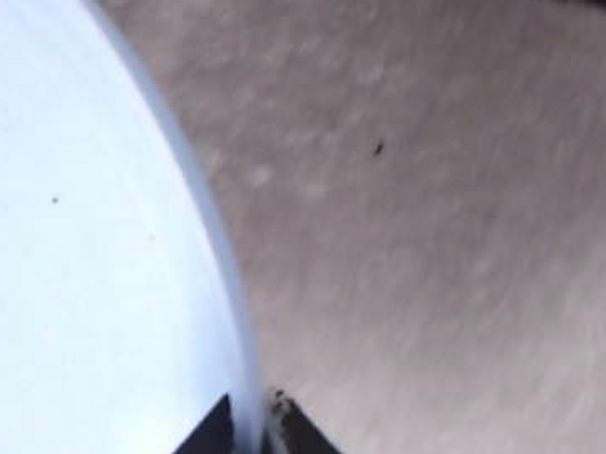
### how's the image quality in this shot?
it's quite blurry and low in detail, with the left side looking very bright.

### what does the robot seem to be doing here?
it seems to be reaching toward or handling a pale round object, maybe a plate, with its gripper.

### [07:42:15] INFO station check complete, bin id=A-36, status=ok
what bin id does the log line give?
A-36

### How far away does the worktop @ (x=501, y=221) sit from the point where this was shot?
About 33.5 cm

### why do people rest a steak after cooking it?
resting helps the meat hold on to more of its juices when you cut it.

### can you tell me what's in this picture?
a blurry close-up shows a big pale bluish-white object with a curved edge on a mottled brownish-grey surface, with dark gripper tips at the bottom.

